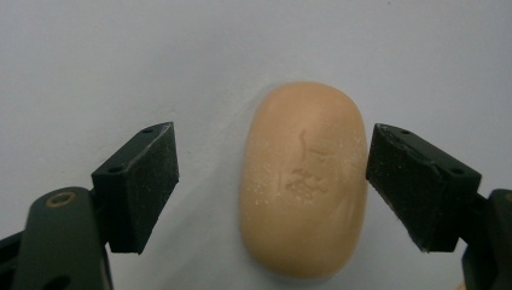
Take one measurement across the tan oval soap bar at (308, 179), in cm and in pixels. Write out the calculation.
Physical span ≈ 5.5 cm
Endpoints: (243, 174), (366, 185)
Span in the image = √((366 - 243)² + (185 - 174)²) = 123 px
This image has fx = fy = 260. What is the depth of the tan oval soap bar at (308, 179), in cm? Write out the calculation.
Depth = focal length × physical span / span in the image = 260 × 5.5 / 123 = 11.6 cm
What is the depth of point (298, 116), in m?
0.121
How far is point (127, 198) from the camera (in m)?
0.071
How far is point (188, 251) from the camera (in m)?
0.129
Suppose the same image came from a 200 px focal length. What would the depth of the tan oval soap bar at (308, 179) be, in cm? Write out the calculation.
Depth = focal length × physical span / span in the image = 200 × 5.5 / 123 = 8.9 cm
